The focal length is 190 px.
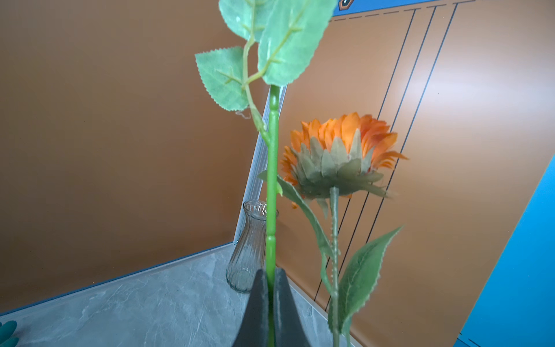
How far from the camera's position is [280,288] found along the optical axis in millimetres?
78

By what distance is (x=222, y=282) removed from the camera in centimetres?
53.5

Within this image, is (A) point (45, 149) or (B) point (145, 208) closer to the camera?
(A) point (45, 149)

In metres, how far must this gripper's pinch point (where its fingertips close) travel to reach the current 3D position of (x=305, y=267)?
0.585

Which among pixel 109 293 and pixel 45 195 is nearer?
pixel 45 195

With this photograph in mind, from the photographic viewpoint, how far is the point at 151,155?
0.485 metres

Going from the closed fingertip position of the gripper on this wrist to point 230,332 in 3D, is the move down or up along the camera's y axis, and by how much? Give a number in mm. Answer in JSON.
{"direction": "down", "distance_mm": 281}

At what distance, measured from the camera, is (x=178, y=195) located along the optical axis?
1.854 feet

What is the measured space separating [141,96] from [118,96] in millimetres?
40

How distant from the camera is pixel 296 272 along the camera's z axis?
2.087 ft

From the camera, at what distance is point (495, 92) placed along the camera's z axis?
36.2 centimetres

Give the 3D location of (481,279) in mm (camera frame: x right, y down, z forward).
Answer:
(398, 198, 367)

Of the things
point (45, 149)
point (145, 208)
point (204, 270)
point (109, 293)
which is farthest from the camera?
point (204, 270)

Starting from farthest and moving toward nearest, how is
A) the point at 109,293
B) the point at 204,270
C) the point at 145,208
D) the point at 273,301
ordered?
1. the point at 204,270
2. the point at 145,208
3. the point at 109,293
4. the point at 273,301

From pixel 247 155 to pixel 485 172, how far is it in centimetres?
59.6

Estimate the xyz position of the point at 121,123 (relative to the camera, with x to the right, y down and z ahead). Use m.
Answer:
(-0.324, -0.090, 0.423)

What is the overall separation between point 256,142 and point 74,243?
53.4 cm

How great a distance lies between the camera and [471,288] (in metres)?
0.375

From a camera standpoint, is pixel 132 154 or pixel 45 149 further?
pixel 132 154

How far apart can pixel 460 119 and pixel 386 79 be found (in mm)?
172

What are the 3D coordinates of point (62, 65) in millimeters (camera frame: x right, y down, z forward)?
(-364, -167, 339)

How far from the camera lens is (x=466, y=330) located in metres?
0.378

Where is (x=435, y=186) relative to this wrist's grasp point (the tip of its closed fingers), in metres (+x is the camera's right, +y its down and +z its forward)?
(0.352, -0.013, 0.319)

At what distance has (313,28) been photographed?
0.075 meters

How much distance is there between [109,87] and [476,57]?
72.6cm

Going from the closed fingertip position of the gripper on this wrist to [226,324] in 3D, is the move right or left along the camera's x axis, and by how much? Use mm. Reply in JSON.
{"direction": "left", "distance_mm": 98}

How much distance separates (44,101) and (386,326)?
82.6cm
